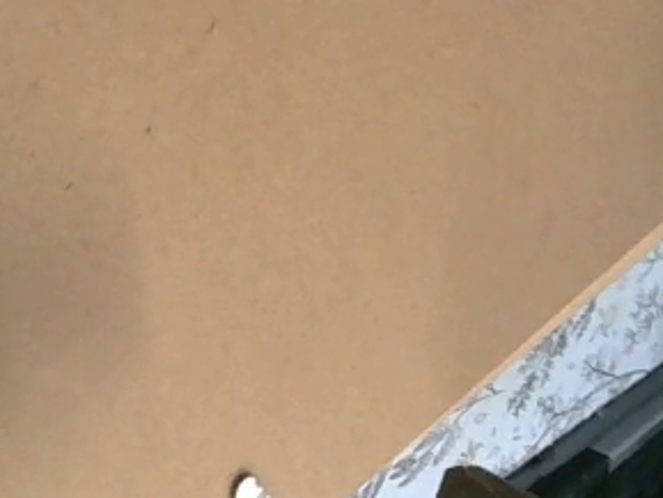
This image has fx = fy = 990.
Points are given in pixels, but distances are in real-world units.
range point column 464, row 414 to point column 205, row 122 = 183 mm
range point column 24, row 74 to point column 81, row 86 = 11 mm
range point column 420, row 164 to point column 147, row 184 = 85 mm
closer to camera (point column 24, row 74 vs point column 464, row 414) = point column 24, row 74
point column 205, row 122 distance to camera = 193 mm
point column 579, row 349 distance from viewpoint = 397 mm
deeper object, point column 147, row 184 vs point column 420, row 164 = point column 420, row 164
